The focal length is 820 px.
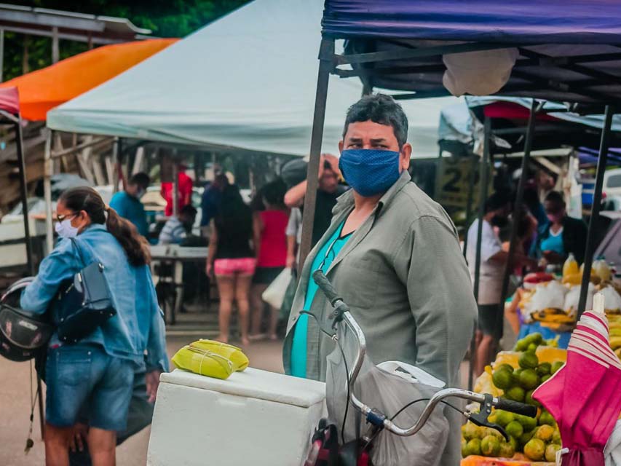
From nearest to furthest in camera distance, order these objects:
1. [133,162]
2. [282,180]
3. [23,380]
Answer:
[23,380], [282,180], [133,162]

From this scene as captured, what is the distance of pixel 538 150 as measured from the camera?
37.3 ft

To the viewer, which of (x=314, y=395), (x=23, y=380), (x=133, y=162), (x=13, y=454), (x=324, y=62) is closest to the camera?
(x=314, y=395)

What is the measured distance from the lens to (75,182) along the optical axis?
639 inches

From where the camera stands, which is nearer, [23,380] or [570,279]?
[570,279]

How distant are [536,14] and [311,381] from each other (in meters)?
1.69

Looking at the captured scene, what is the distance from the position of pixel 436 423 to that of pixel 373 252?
0.71 m

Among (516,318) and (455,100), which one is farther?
(455,100)

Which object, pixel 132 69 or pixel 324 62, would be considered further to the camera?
pixel 132 69

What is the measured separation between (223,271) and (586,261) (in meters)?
5.93

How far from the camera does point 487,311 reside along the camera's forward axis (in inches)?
326

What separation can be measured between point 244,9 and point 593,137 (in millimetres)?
6100

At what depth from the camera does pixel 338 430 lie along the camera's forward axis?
97.8 inches

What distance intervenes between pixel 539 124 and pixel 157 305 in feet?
15.2

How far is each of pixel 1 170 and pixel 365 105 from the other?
16647mm

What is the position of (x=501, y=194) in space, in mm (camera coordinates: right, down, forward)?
(2065, -420, 8802)

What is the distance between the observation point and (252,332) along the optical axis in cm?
1108

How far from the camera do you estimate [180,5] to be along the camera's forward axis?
26.1 m

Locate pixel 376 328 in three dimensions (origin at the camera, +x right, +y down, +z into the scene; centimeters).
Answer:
(24, 34, 293)

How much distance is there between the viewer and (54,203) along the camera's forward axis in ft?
53.7

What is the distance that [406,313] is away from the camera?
9.64 feet

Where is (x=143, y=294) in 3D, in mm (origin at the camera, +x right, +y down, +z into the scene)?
(-1040, 384, 5103)

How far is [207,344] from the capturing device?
8.73ft
